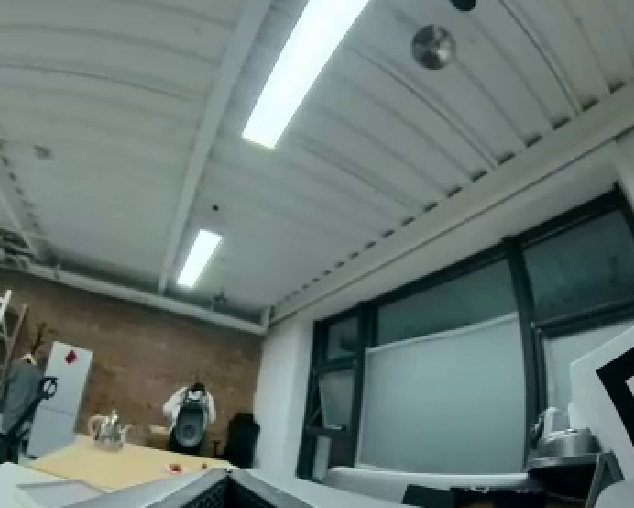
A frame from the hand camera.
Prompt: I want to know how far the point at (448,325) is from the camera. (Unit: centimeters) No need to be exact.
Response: 252 cm

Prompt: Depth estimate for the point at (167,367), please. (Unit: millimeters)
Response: 3306 mm

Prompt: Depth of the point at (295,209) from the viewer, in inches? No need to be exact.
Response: 99 in

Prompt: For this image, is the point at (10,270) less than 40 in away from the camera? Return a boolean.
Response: False

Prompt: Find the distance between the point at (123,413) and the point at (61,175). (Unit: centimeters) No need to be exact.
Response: 306 cm

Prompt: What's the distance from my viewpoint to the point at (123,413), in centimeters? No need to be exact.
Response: 263 cm

